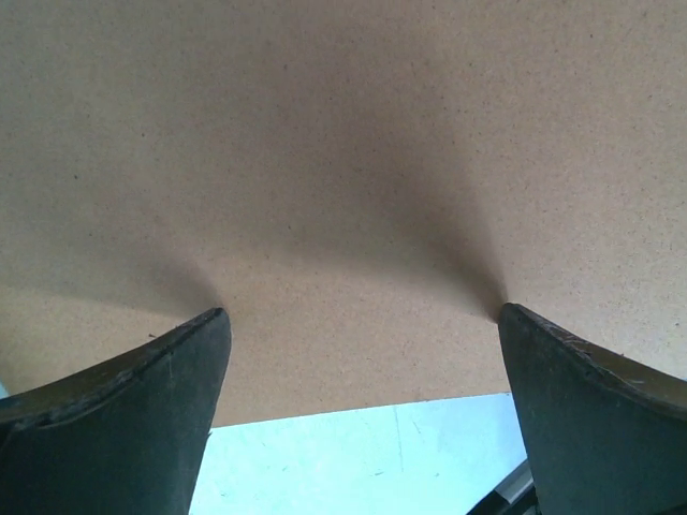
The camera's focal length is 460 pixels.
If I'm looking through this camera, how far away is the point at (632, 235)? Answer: 138 mm
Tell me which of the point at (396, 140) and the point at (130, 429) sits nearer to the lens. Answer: The point at (130, 429)
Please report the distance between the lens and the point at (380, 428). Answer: 285 mm
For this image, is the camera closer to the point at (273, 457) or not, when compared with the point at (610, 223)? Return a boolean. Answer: False
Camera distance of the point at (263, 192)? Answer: 132 mm
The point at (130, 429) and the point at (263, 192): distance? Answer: 69 mm
